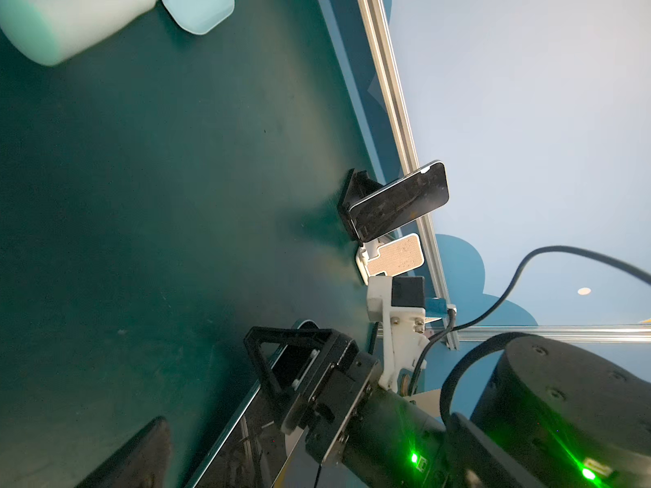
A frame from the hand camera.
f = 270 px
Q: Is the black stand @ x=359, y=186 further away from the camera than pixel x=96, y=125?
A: yes
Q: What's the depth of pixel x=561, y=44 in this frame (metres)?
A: 0.461m
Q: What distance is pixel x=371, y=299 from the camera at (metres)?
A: 0.219m
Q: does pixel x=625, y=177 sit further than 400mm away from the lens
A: yes
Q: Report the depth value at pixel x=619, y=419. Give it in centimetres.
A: 11.0cm
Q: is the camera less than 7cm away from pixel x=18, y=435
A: no
